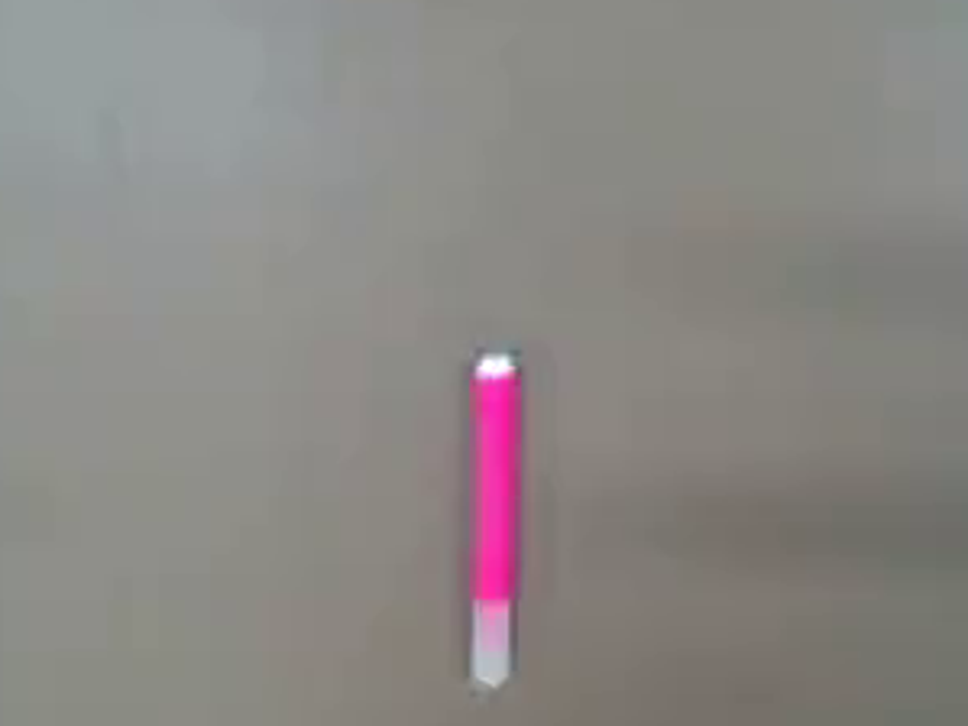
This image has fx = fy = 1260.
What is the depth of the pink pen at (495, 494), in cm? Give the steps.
Physical size ≈ 13.5 cm
Edges: (493, 688), (497, 354)
Size in pixels = sqrt((497 - 493)^2 + (688 - 354)^2) = 334 px
Depth = focal length * physical size / size in pixels = 1260 * 13.5 / 334 = 50.9 cm
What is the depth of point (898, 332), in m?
0.483
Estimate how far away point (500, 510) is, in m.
0.490
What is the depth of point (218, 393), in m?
0.490
